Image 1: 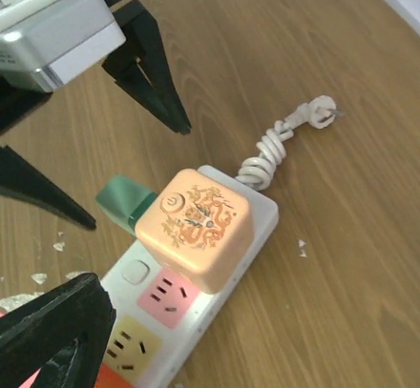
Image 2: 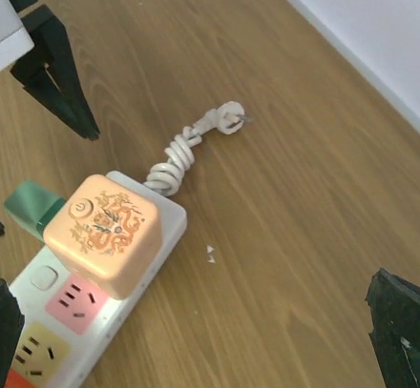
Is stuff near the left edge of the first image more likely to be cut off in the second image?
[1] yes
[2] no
1
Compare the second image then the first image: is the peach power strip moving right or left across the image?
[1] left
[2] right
2
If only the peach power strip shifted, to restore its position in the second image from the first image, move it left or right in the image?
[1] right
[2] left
2
